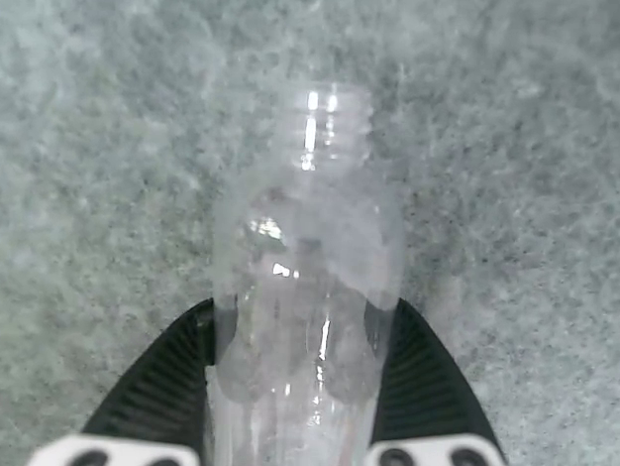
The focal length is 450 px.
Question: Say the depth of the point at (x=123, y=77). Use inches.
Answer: 4.3 inches

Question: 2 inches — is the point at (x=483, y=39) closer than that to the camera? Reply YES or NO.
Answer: NO

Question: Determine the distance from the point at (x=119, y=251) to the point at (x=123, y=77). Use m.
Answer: 0.047 meters

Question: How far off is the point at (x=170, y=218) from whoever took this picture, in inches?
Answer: 4.9 inches

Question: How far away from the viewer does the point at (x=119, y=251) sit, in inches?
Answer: 5.0 inches

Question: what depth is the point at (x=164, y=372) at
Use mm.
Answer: 97 millimeters

